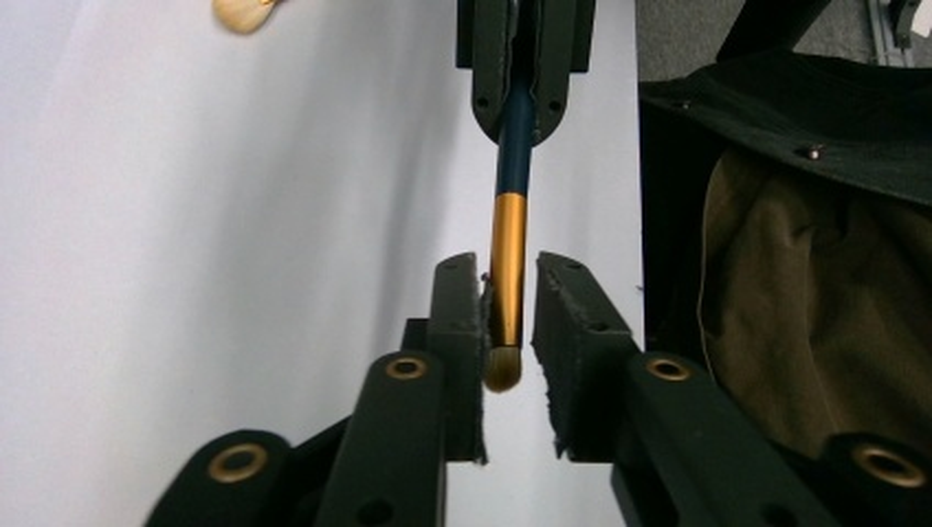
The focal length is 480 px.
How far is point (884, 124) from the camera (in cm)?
28.2
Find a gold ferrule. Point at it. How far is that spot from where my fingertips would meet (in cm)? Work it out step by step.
Where the fingertips would meet: at (507, 295), depth ≈ 11.4 cm
Gold ferrule: at (508, 225), depth ≈ 9.8 cm
Ahead = object depth - fingertip depth = 9.8 - 11.4 = -1.6 cm
Right of the fingertips ≈ -0.1 cm
Down from the fingertips ≈ -1.5 cm
Straight-line distance = sqrt(ahead^2 + right^2 + down^2) = sqrt((-1.6)^2 + (-0.1)^2 + (-1.5)^2) = 2.2 cm
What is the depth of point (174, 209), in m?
0.200
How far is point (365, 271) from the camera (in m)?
0.199
